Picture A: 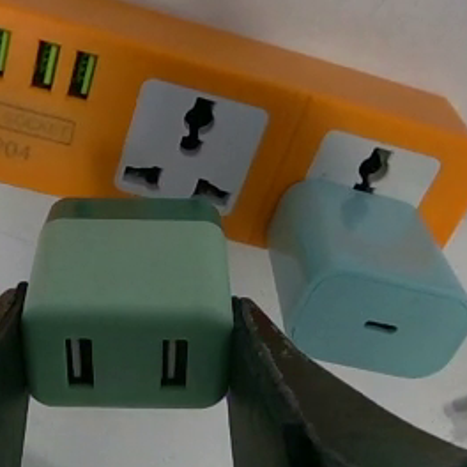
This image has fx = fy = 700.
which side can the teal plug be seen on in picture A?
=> Right.
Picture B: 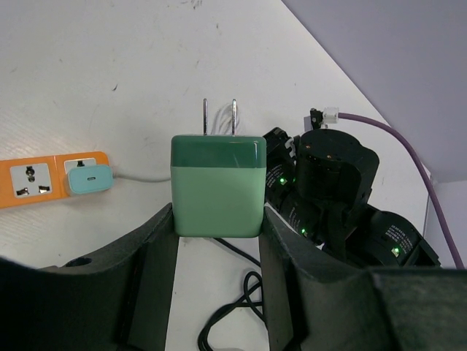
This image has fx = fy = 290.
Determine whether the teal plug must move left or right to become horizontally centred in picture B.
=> Right.
